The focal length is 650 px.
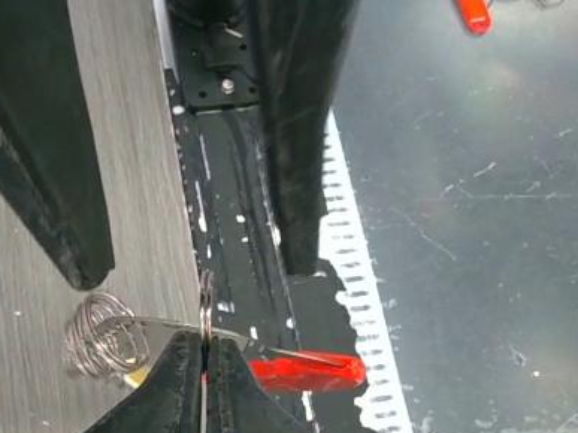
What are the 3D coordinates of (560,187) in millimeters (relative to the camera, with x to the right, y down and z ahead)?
(216, -22, 550)

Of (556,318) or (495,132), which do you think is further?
(495,132)

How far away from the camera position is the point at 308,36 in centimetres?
9.0

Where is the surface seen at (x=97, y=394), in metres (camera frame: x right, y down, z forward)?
(-0.128, 0.119, 0.412)

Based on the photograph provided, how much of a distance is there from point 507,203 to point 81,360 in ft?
1.137

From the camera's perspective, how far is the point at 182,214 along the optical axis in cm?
47.3

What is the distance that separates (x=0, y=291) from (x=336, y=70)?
0.393 m

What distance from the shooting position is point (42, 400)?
0.402 meters

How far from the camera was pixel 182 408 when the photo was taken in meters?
0.095

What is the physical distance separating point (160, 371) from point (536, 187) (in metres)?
0.487

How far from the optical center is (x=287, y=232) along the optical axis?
11.4 cm

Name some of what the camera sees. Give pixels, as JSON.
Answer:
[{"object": "keyring", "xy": [100, 338]}]

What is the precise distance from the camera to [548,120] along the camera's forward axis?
0.573m

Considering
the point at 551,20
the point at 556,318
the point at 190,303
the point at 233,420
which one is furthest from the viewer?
the point at 551,20

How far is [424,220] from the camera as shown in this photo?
512 millimetres

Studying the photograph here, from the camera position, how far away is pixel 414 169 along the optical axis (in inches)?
20.76

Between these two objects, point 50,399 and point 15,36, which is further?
point 50,399
